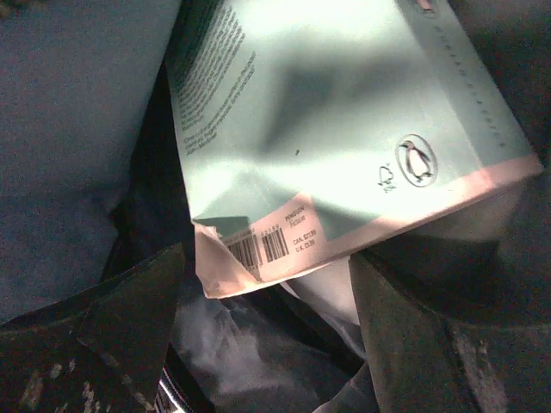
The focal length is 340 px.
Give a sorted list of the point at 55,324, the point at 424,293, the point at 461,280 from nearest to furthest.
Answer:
1. the point at 55,324
2. the point at 424,293
3. the point at 461,280

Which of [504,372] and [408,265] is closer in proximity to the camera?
[504,372]

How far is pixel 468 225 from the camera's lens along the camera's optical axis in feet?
0.36

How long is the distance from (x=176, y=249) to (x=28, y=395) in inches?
3.26

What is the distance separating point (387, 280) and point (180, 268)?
8.7 centimetres

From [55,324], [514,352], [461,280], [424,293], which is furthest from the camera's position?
[461,280]

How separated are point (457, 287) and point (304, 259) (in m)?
0.06

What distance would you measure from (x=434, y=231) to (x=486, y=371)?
2.73 inches

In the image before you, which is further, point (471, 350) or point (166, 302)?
point (166, 302)

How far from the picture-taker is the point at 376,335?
0.352ft

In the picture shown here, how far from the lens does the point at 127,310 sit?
0.10 metres

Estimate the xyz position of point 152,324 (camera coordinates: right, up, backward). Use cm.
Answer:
(-4.2, -3.9, -11.2)

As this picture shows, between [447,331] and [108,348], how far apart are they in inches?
3.08

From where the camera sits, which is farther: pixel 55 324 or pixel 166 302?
pixel 166 302

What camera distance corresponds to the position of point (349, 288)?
5.94 inches

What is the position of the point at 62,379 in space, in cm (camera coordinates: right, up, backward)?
(-4.3, -3.4, -6.7)

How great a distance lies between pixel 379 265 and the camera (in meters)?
0.11

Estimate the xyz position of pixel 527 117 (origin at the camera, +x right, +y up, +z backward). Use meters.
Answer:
(0.071, 0.026, -0.095)

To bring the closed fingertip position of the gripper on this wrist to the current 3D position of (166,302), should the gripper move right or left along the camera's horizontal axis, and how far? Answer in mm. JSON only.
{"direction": "left", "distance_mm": 36}

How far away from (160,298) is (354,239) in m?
0.07

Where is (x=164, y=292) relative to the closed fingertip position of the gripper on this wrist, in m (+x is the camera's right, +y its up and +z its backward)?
(-0.036, -0.011, 0.025)

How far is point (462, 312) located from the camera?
7.2 cm

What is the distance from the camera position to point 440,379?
6.5cm

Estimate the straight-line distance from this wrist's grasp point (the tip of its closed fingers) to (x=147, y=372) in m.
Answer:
0.06

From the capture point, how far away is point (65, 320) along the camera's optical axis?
2.79 inches

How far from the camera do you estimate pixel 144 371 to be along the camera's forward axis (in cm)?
10.5
